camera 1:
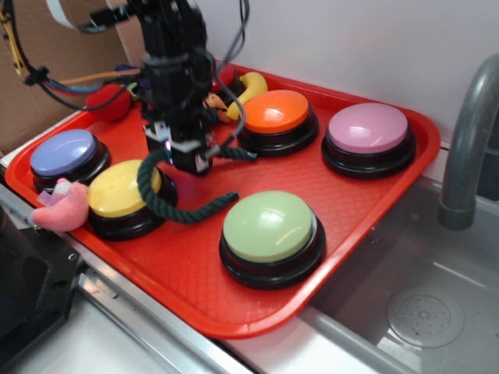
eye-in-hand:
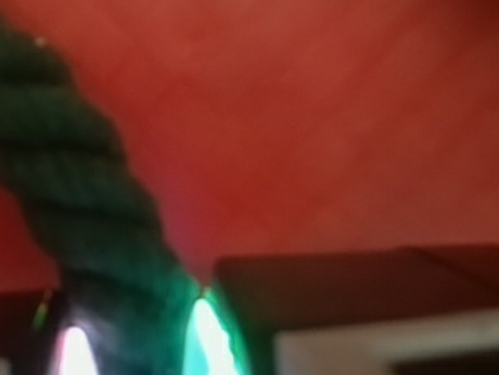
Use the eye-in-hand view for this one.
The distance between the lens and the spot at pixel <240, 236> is 7.7 cm.
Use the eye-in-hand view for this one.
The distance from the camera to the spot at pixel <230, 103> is 7.2 cm.
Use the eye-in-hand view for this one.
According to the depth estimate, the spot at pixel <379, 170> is 8.0 cm from the camera.
